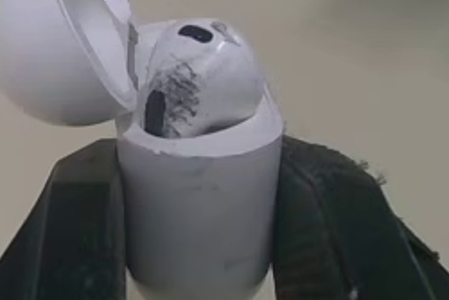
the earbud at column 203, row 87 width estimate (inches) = 0.5
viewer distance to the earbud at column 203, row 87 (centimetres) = 7.8
